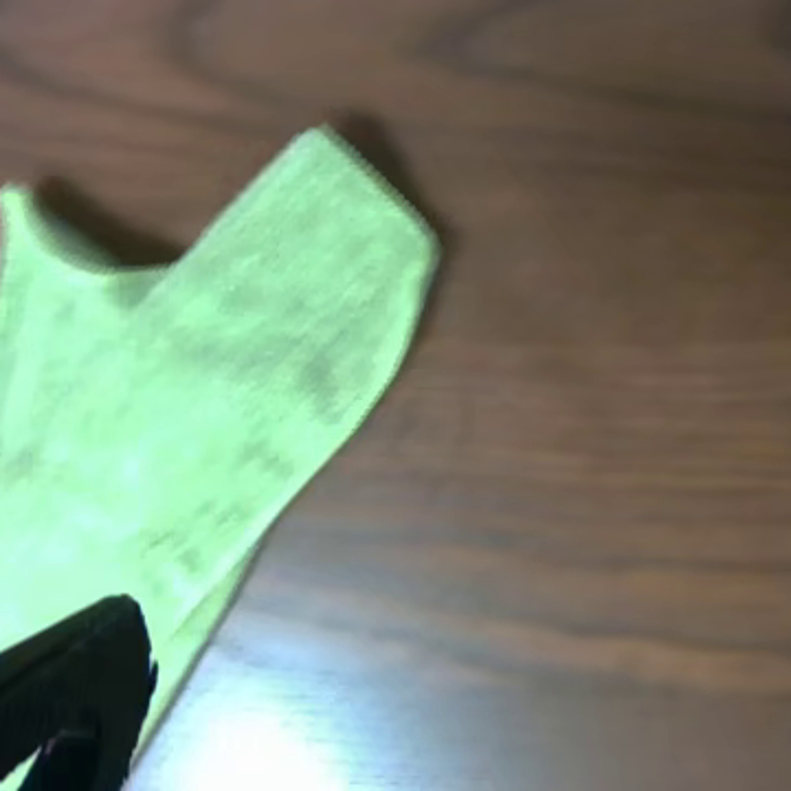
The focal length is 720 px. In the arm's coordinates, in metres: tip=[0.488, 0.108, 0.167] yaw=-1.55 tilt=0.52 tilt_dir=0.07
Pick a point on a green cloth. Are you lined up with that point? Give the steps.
Green cloth: pixel (174, 385)
Where the gripper would land: (499, 526)
Gap right in the image ≈ -0.114 m
Gap up in the image ≈ 0.050 m
Image right, in the arm's axes = (cos(yaw), sin(yaw)) = (cos(-1.55), sin(-1.55)) = (0.021, -1.000)
Image up, in the arm's axes = (-sin(yaw), cos(yaw)) = (1.000, 0.021)
Move = gap right × image right + gap up × image up = -0.114 × (0.021, -1.000) + 0.050 × (1.000, 0.021) = (0.048, 0.115) m
Goal = tip + move = (0.488, 0.108) + (0.048, 0.115) = (0.536, 0.223) m
Distance to move = √(0.048² + 0.115²) = 0.125 m
Lined up (within 0.02 m)? 0.125 ≥ 0.02, so no
